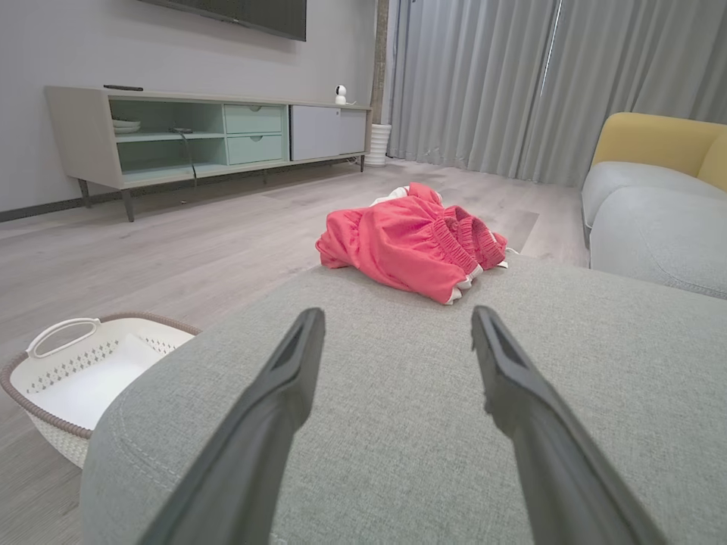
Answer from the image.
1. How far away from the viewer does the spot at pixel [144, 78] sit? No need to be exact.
1.89 metres
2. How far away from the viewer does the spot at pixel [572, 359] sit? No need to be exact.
0.27 metres
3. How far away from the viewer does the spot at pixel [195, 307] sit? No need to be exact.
1.07 metres
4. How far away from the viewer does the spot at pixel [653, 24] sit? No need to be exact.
2.72 metres
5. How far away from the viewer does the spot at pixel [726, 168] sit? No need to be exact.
1.74 metres
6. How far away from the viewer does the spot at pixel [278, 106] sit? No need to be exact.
2.17 metres
